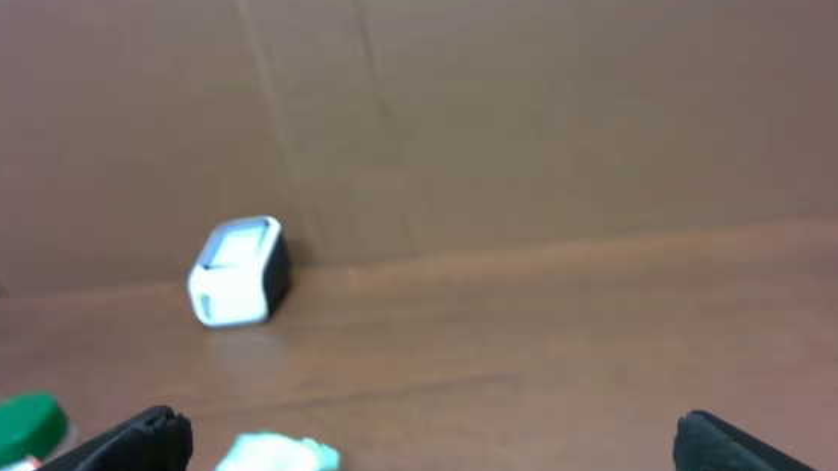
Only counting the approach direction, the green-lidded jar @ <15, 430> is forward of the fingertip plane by 6.4 in.
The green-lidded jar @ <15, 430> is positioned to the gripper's left.
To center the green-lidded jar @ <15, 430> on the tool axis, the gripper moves 10.8 in left and 6.3 in down.
